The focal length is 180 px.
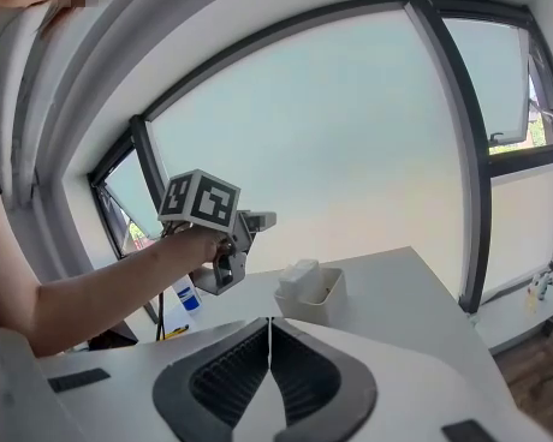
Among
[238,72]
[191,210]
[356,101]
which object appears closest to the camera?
[191,210]

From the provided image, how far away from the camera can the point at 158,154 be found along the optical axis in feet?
3.226

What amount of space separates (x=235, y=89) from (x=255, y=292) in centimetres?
92.3

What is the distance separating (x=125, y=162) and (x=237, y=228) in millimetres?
1412

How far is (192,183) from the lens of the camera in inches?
7.91

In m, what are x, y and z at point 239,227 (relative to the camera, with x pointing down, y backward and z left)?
(0.009, -0.249, 0.051)

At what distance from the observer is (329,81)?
0.680 m

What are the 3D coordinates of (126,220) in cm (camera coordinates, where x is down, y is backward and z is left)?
(-2.6, -136.3, 135.0)

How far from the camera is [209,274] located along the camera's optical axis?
0.256 metres

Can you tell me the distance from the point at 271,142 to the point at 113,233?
1.512 meters

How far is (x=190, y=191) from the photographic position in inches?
7.80

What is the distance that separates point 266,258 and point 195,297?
0.536 meters

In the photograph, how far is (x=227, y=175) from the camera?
0.921 meters

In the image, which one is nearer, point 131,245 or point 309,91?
point 309,91

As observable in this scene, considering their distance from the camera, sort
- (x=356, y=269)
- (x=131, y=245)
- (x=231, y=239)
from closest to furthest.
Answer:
(x=231, y=239), (x=356, y=269), (x=131, y=245)

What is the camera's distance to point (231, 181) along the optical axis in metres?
0.925

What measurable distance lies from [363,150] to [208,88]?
0.836 metres

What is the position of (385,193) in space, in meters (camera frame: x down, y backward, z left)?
(-0.125, -0.740, -0.481)

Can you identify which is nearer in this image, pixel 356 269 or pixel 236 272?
pixel 236 272

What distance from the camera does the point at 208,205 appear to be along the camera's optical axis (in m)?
0.210

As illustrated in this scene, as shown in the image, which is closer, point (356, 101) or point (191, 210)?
point (191, 210)

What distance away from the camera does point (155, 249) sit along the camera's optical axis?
19.3 cm

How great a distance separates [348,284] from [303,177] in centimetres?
54.8
